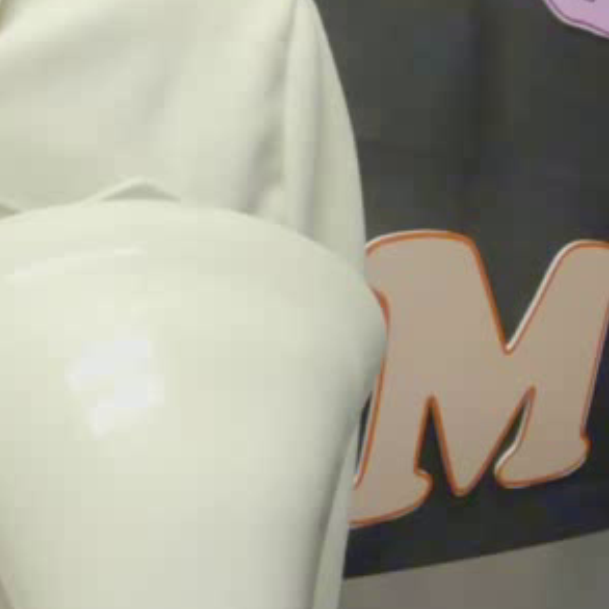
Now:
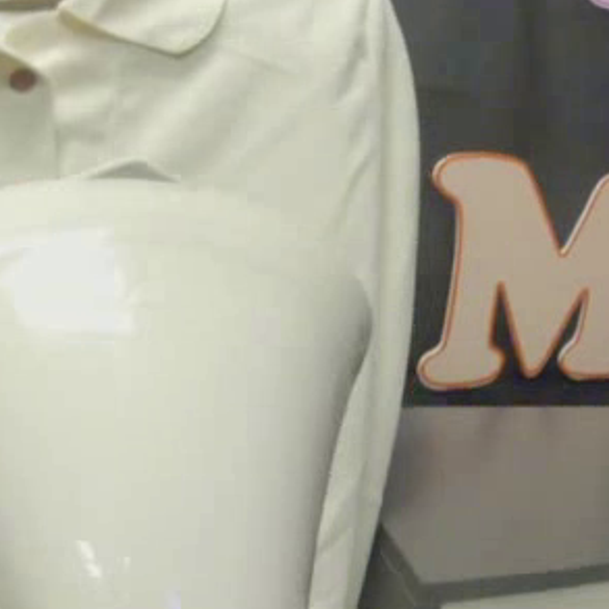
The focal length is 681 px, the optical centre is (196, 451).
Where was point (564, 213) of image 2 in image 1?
[513, 297]
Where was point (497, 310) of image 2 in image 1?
[426, 429]
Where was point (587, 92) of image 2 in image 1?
[545, 137]
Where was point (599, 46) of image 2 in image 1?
[562, 77]
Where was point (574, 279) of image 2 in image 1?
[520, 377]
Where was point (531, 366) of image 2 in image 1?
[462, 485]
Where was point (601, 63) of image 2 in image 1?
[564, 98]
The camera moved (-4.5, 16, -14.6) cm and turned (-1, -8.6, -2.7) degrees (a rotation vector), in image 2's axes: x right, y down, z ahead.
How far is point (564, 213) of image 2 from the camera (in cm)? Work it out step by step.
In image 1: (513, 297)
Lens distortion: too large to triangulate
Estimated depth ≈ 66.7 cm
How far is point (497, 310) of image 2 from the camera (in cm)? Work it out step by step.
In image 1: (426, 429)
Lens distortion: too large to triangulate
Estimated depth ≈ 71.2 cm
